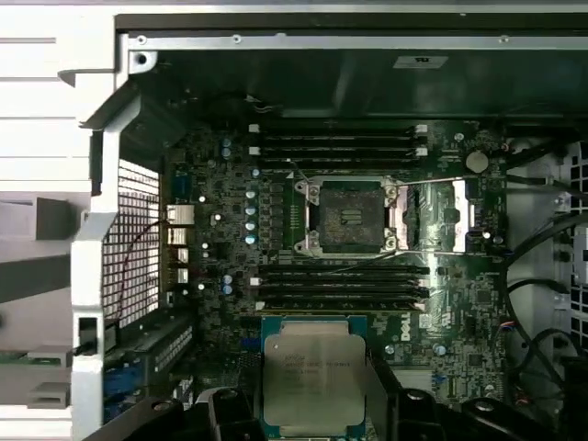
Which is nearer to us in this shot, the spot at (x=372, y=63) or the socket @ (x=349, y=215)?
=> spot at (x=372, y=63)
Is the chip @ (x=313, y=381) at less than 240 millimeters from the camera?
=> yes
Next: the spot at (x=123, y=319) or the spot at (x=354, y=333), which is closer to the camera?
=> spot at (x=354, y=333)
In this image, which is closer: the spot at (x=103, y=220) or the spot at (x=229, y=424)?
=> spot at (x=229, y=424)
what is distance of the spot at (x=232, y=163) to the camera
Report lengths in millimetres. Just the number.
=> 337
